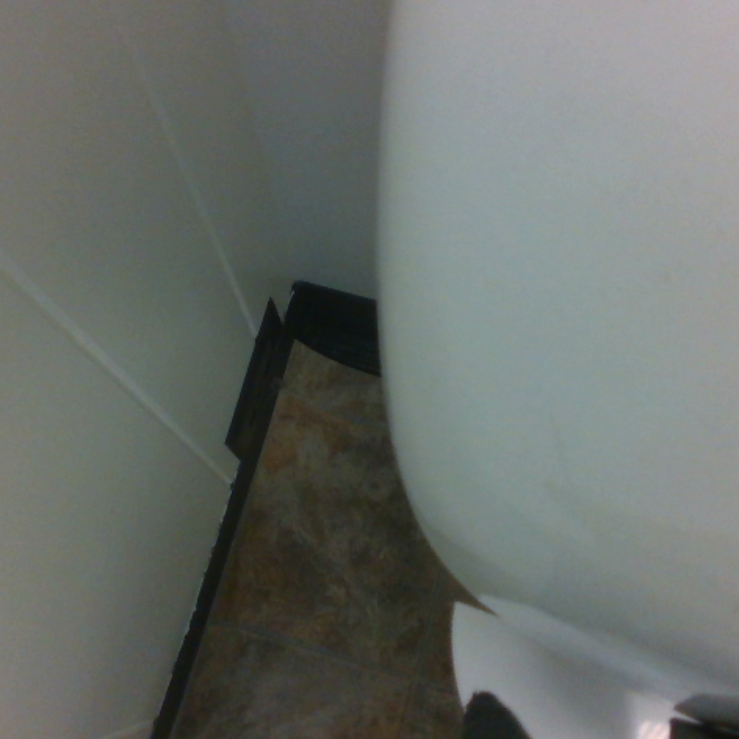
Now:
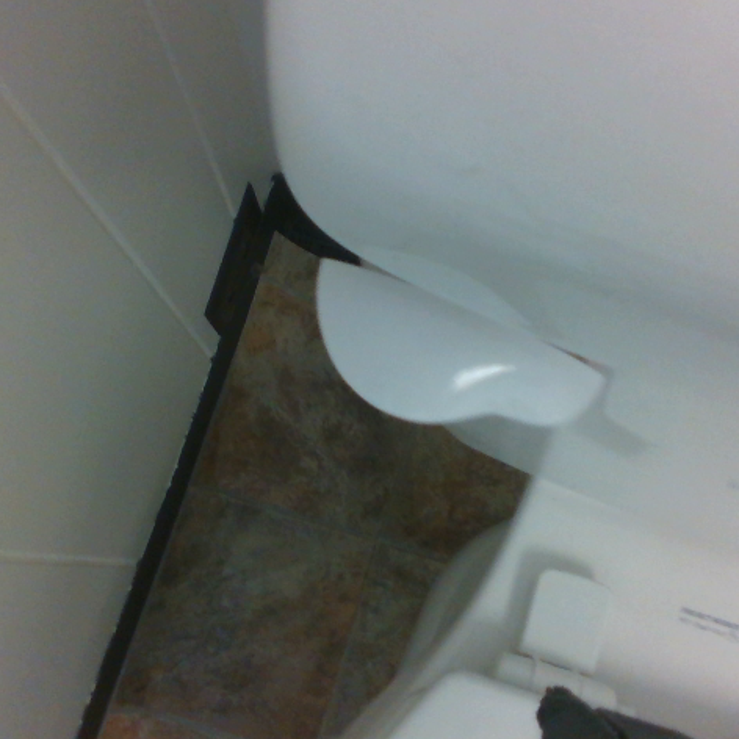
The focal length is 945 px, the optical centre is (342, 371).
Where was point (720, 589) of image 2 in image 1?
out of view
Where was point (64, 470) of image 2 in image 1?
[77, 656]
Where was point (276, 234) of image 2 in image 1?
[295, 342]
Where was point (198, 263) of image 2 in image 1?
[219, 395]
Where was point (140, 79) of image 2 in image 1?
[165, 220]
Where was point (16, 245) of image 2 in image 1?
[27, 434]
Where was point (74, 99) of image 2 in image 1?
[94, 259]
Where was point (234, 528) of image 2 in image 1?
[255, 668]
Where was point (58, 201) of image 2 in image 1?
[75, 373]
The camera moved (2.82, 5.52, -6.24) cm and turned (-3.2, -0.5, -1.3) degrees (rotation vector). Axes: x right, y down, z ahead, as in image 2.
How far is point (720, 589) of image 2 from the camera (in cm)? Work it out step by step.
In image 1: out of view, so can't triangulate
Depth by eye ≈ 48.5 cm
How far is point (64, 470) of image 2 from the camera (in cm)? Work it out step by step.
In image 1: (77, 656)
Lens distortion: small
Without the rotation = (77, 656) rotated by (3.2, 0.5, 1.3) degrees = (84, 593)
Disparity in y = 593 - 470 = 123 px
Pixels from centre = 593 - 371 = 222 px
Depth = (focal length × move down - pixels from centre × move ahead) / disparity = (945 × 5.52 - 222 × (-6.24)) / 123 = (5216.4 - (-1385.28)) / 123 = 6601.68 / 123 = 53.7 cm
